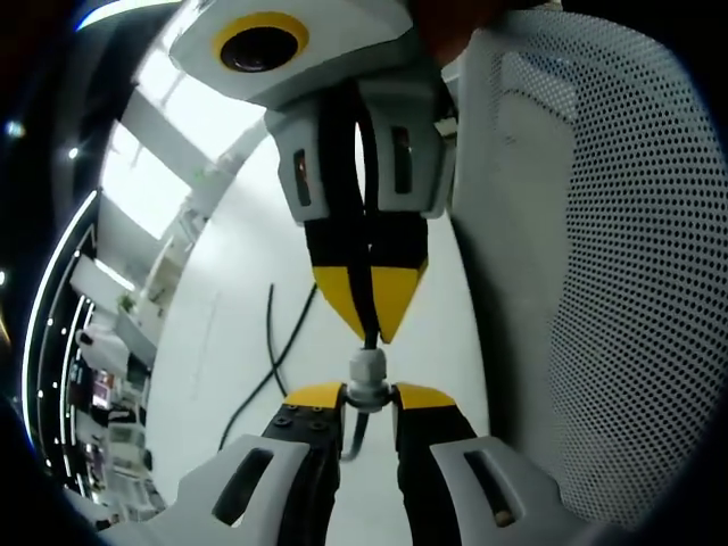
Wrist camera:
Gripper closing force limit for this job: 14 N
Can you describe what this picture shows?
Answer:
Two yellow-tipped grippers hold a dark cable and a small whitish fitting above a white table, with a mesh-sided container on the right and a bright room in the background.
how far between the gland at (366, 373) and the surface at (238, 273)
(in millimeters) No need to be exact.
Answer:
520mm
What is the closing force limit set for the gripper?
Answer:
14 N
Between the surface at (238, 273) and the surface at (496, 198), which is further from where the shot was taken?
Answer:
The surface at (238, 273)
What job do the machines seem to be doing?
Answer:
Working a cable through a small fitting
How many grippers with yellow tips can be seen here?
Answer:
Two
I need to know which of the surface at (324, 408) and the surface at (546, 337) is farther from the camera.
Answer:
The surface at (546, 337)
what is distance of the gland at (366, 373) to the camera
(in millimeters) No need to be exact.
Answer:
111mm
